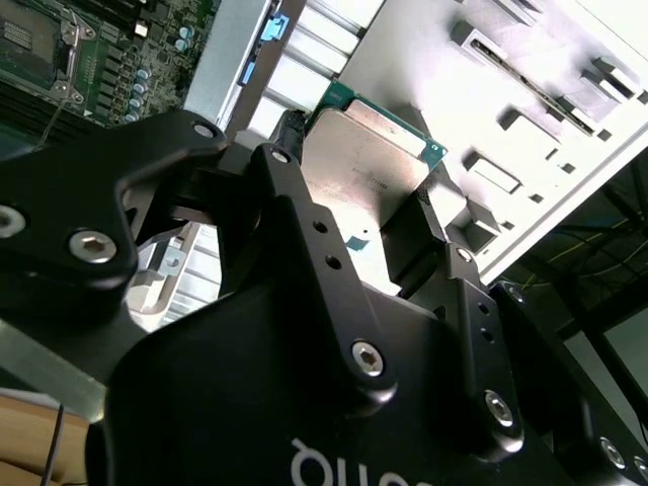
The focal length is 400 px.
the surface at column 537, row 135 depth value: 348 mm.
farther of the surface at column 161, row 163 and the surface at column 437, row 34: The surface at column 437, row 34.
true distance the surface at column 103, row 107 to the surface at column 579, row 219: 1502 mm.
